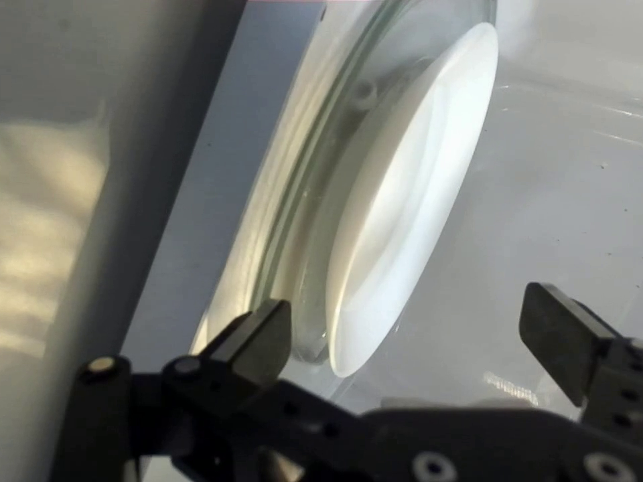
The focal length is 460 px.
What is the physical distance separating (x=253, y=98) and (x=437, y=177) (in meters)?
0.170

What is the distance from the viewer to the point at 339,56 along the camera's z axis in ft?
0.493

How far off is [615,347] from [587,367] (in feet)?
0.033

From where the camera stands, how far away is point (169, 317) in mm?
152

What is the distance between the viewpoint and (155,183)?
16.2 cm

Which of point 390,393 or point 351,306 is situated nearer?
point 351,306

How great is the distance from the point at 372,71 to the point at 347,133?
2.5cm

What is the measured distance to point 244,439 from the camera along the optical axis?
88mm

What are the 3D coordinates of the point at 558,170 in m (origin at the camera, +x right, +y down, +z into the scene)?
(0.180, -0.054, 0.357)

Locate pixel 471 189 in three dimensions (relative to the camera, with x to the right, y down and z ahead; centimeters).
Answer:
(12.4, -4.3, 38.3)

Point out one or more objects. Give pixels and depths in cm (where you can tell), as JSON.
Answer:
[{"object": "dish", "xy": [412, 201], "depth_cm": 28.6}, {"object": "glass turntable", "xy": [298, 211]}, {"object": "microwave", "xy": [572, 221], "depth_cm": 35.4}]

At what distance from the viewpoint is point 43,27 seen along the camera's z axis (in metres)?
0.110

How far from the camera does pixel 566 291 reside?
1.161 feet

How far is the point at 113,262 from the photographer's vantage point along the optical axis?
0.521 feet

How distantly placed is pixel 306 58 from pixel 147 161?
63 mm

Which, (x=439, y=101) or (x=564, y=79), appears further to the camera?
(x=564, y=79)

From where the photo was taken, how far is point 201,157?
15.0 cm

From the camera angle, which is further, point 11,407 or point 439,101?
point 439,101
